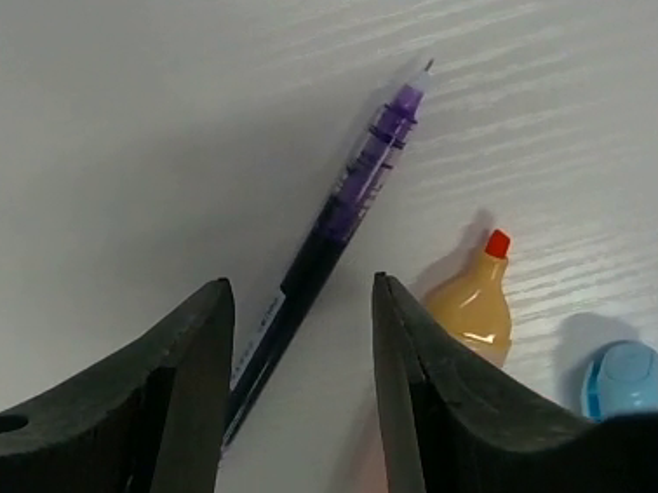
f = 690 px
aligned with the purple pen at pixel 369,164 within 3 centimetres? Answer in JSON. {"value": true}
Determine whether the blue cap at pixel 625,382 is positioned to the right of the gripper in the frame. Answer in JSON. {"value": true}
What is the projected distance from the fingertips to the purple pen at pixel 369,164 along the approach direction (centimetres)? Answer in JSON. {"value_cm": 3.2}
